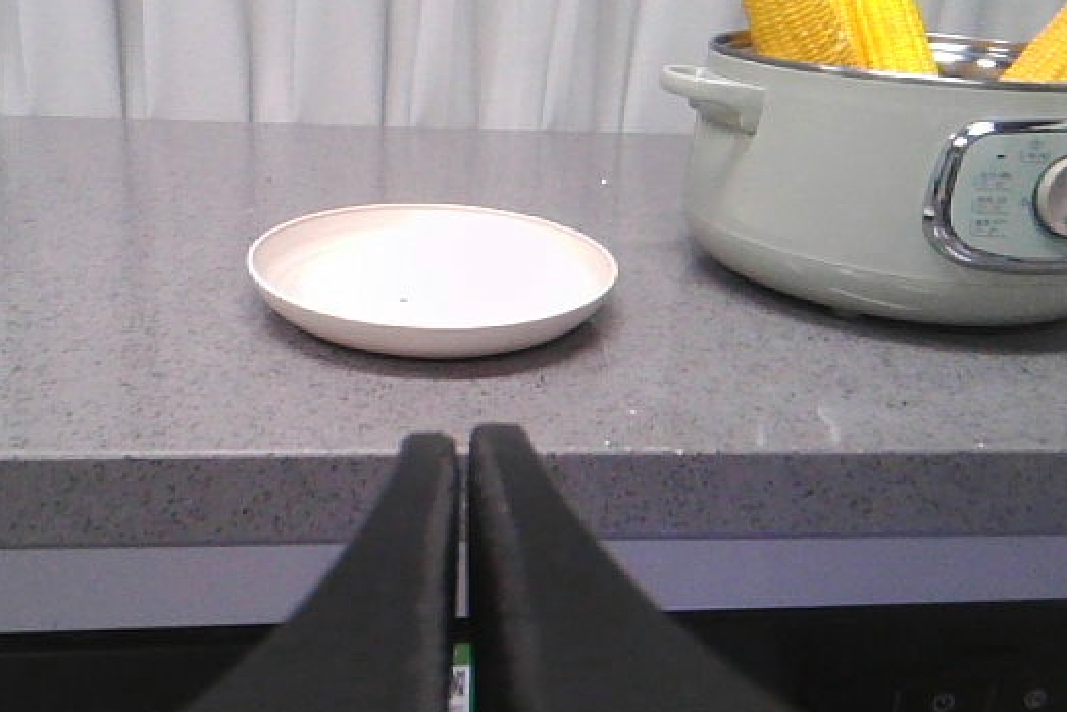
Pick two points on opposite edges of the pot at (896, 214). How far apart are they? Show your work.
True size ≈ 12.2 cm
Endpoints: (894, 317), (899, 75)
Size in the image = √((899 - 894)² + (317 - 75)²) = 242 px
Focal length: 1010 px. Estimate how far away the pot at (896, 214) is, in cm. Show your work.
Distance from the camera = focal length · true size / size in the image = 1010 · 12.2 / 242 = 50.9 cm
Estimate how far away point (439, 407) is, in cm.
43.0
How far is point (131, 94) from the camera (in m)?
0.980
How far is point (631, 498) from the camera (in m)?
0.410
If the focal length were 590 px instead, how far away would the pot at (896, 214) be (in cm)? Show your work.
Distance from the camera = focal length · true size / size in the image = 590 · 12.2 / 242 = 29.7 cm
